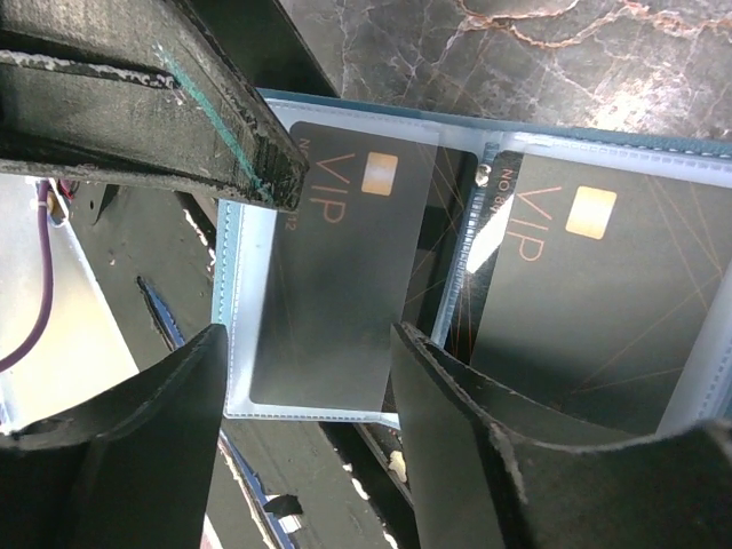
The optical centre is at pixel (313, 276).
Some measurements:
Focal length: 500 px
(1) How would the fingertips need to move, in millimetres along the camera axes x right, y down, z forward, to reach the black VIP card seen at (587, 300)? Give x, y, z.
Solution: (64, -12, -37)
